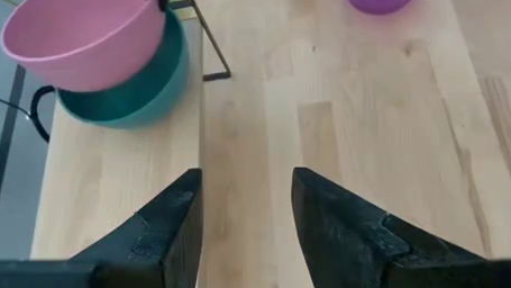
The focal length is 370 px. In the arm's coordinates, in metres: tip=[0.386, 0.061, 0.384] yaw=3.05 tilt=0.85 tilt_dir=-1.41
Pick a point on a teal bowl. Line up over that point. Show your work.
Teal bowl: pixel (128, 106)
Going straight down, the gripper lands at: (315, 278)
Offset right in the picture ≈ -0.161 m
Offset up in the picture ≈ 0.157 m
Picture right, in the arm's axes = (cos(yaw), sin(yaw)) = (cos(3.05), sin(3.05)) = (-0.996, 0.091)
Picture up, in the arm's axes = (-sin(yaw), cos(yaw)) = (-0.091, -0.996)
Move = offset right × picture right + offset up × picture up = -0.161 × (-0.996, 0.091) + 0.157 × (-0.091, -0.996) = (0.146, -0.171) m
Goal = tip + move = (0.386, 0.061) + (0.146, -0.171) = (0.532, -0.110) m
Distance to move = √(0.146² + (-0.171)²) = 0.225 m
Lined up already (within 0.02 m)? 0.225 ≥ 0.02, so no
